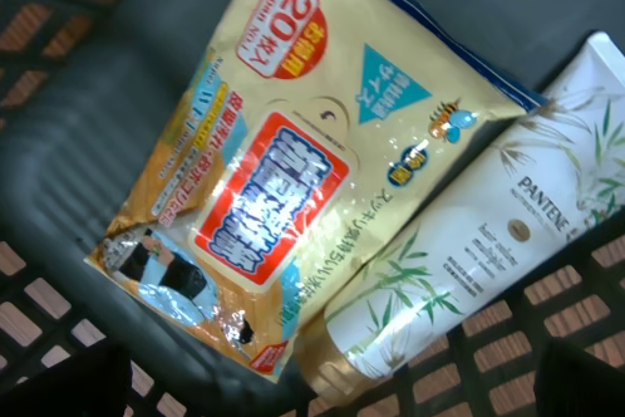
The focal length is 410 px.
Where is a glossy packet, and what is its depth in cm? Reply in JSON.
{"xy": [339, 102], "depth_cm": 17.3}
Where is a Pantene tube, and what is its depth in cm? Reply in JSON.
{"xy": [584, 156], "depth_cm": 18.2}
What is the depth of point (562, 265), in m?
0.206
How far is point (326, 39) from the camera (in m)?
0.168
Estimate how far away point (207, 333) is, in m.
0.240
